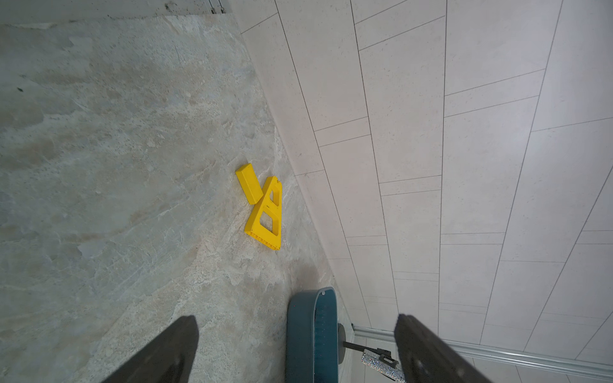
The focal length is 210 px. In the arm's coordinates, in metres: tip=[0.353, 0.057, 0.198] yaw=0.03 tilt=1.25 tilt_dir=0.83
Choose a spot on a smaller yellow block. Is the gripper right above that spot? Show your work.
Smaller yellow block: pixel (247, 178)
Spot straight below the gripper: (90, 298)
Error right in the image ≈ 0.162 m
Error up in the image ≈ 0.151 m
Image right, in the arm's axes = (cos(yaw), sin(yaw)) = (cos(0.03), sin(0.03)) = (1.000, 0.030)
Image up, in the arm's axes = (-sin(yaw), cos(yaw)) = (-0.030, 1.000)
Move = error right · image right + error up · image up = 0.162 · (1.000, 0.030) + 0.151 · (-0.030, 1.000) = (0.157, 0.156) m
New position = tip + move = (0.353, 0.057) + (0.157, 0.156) = (0.510, 0.213) m
Length of the move = √(0.157² + 0.156²) = 0.221 m
Lined up (within 0.02 m)? 0.221 ≥ 0.02, so no
